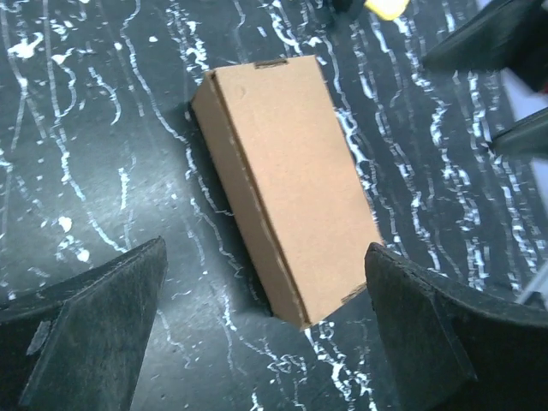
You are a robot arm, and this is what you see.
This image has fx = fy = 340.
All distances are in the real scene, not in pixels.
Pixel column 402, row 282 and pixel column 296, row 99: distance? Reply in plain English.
Somewhere around 17.3 centimetres.
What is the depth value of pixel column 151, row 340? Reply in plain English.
21.8 centimetres.
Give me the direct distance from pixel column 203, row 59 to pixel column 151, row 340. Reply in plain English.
Approximately 21.2 centimetres.
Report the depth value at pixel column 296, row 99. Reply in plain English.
The camera is 24.4 centimetres from pixel column 296, row 99.
